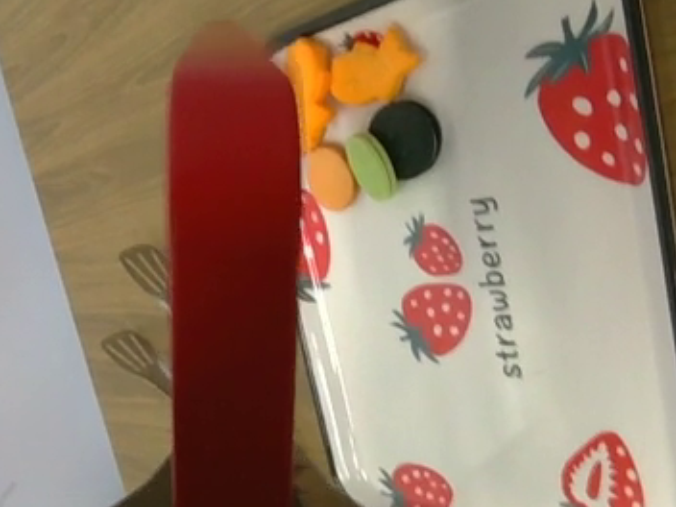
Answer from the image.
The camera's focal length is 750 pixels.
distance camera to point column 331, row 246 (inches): 21.8
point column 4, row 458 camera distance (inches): 31.8
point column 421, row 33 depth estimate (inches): 17.9
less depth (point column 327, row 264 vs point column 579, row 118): point column 579, row 118
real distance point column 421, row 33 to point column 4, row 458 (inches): 26.0
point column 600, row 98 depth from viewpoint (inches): 15.8
